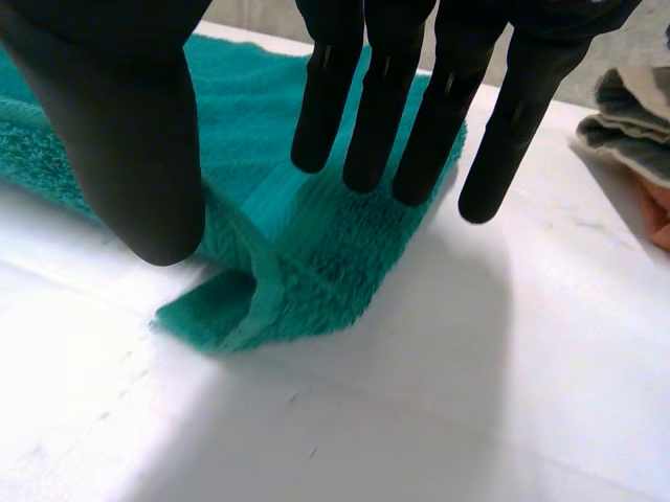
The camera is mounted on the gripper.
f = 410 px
<question>Camera-to-spot at 643,250 range?</question>
<answer>approximately 20.4 centimeters</answer>
<question>How far away does the spot at 425,233 sit from the point where this was shot?</question>
<answer>approximately 18.1 centimeters</answer>
<question>What distance is the spot at 489,364 from the camera at?</question>
<answer>approximately 12.7 centimeters</answer>
<question>Give me the range from the camera to the spot at 434,320.</question>
<answer>approximately 13.7 centimeters</answer>
<question>Pick the nearer of the spot at 312,457 and the spot at 546,146.</question>
<answer>the spot at 312,457</answer>
<question>Depth reading at the spot at 428,305?</question>
<answer>approximately 14.3 centimeters</answer>
<question>what's the real distance the spot at 428,305 to the spot at 643,250</question>
<answer>approximately 13.8 centimeters</answer>
